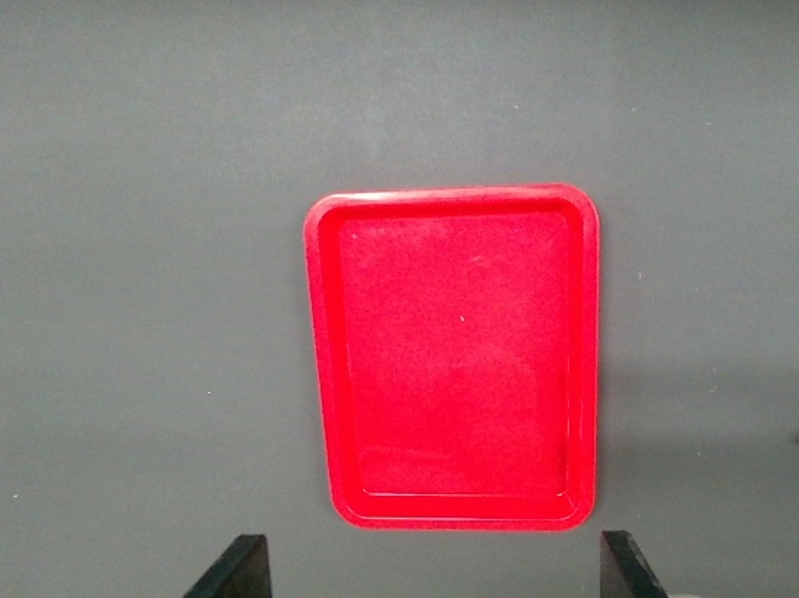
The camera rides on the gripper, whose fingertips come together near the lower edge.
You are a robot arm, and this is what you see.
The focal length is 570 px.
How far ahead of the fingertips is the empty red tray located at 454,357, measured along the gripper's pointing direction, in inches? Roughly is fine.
approximately 16 inches
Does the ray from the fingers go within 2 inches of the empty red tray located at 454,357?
yes
